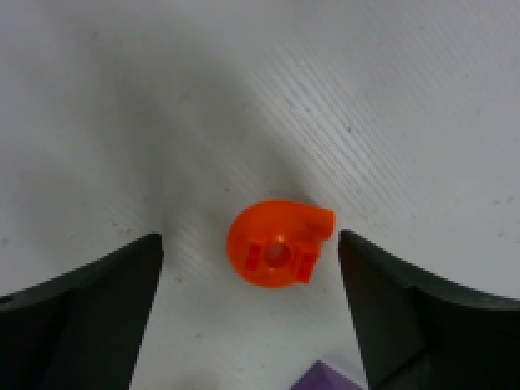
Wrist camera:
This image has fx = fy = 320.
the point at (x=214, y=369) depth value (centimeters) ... 17.9
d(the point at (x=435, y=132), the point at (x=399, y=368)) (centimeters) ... 11.1
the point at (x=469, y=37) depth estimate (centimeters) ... 14.0
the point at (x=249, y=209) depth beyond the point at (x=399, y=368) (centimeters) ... 7.0
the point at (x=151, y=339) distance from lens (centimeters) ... 17.0
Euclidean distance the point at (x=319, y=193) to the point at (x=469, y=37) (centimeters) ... 9.5
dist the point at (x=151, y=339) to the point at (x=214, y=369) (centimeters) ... 3.9
